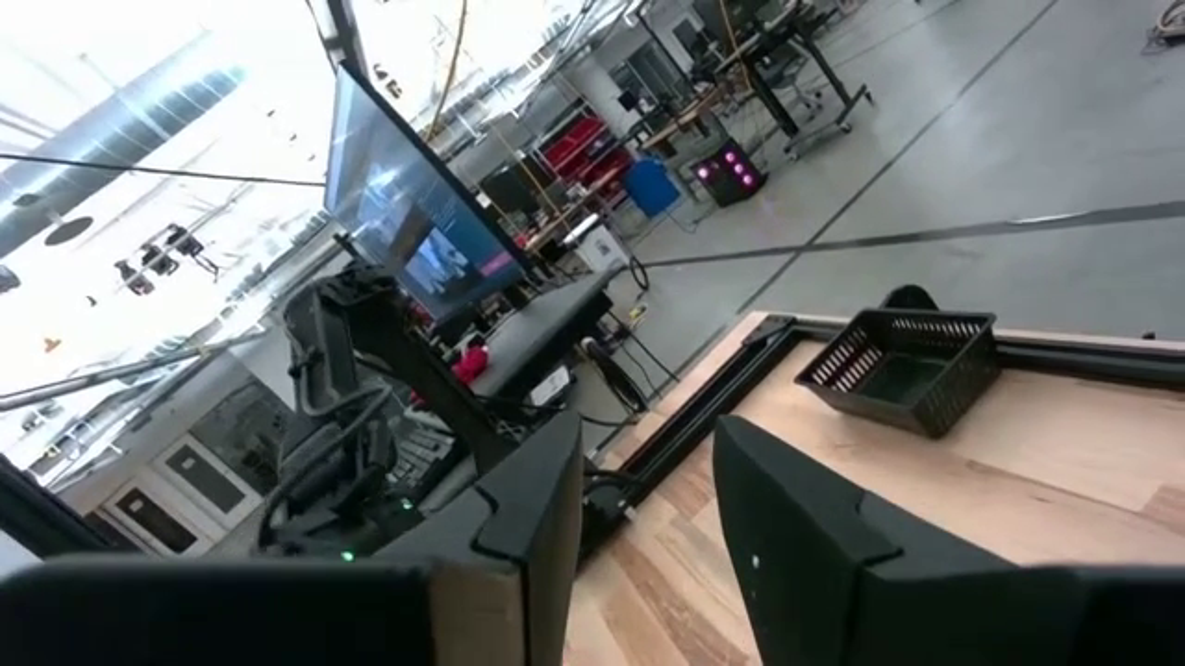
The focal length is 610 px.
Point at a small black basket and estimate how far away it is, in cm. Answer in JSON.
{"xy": [902, 370], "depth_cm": 58.9}
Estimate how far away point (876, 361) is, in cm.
62.1
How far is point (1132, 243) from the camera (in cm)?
183.0
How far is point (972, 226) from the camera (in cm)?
250.8
